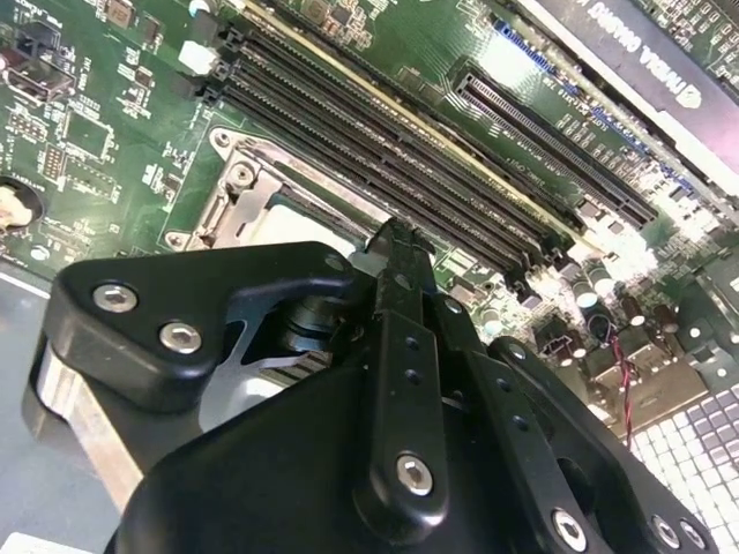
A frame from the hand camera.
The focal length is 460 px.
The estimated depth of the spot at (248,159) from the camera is 6.6 in.
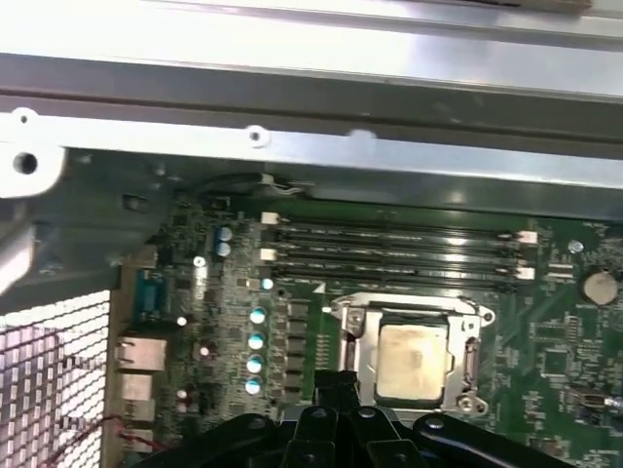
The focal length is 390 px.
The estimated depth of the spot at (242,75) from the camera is 3.2 in.
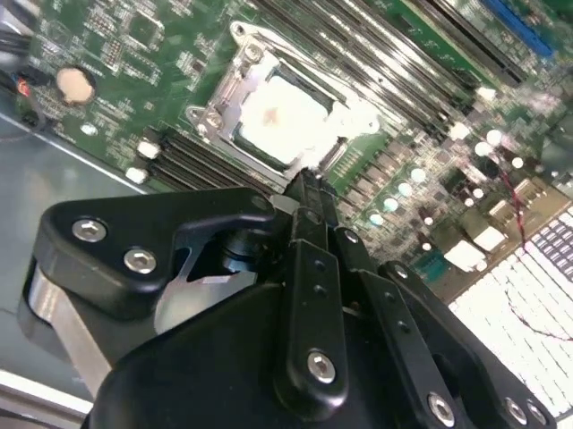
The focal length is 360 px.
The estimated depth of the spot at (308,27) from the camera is 7.5 in.
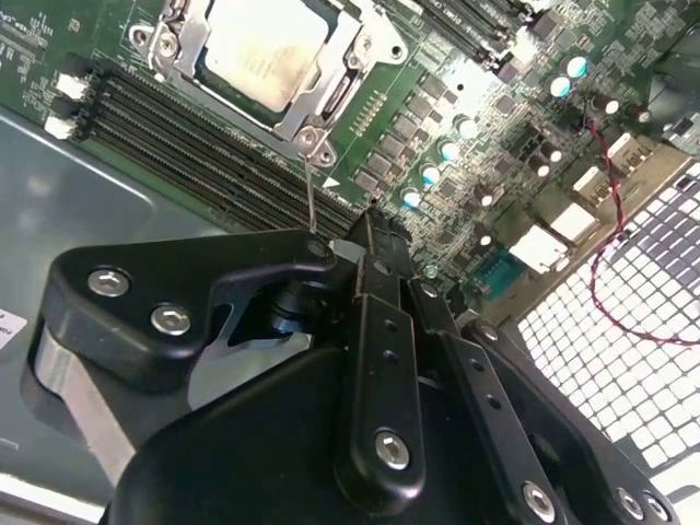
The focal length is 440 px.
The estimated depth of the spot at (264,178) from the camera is 8.4 in.
